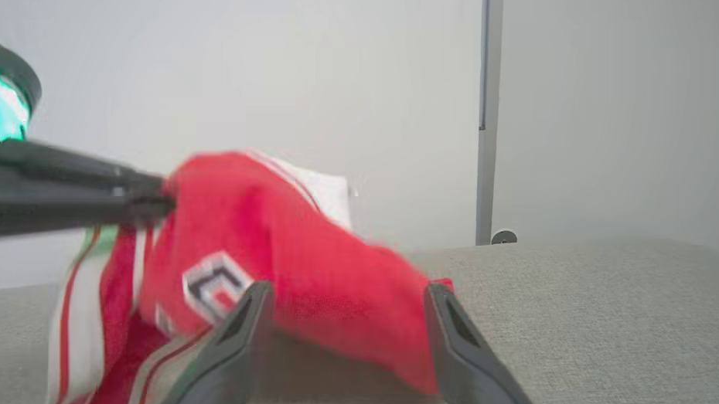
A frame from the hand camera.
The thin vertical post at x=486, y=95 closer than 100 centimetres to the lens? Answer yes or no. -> Yes.
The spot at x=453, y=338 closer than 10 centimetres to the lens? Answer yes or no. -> Yes.
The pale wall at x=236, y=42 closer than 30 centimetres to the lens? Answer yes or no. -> No.
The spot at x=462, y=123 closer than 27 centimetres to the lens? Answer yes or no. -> No.
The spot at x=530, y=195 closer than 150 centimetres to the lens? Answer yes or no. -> Yes.
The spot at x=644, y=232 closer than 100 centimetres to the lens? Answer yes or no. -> Yes.
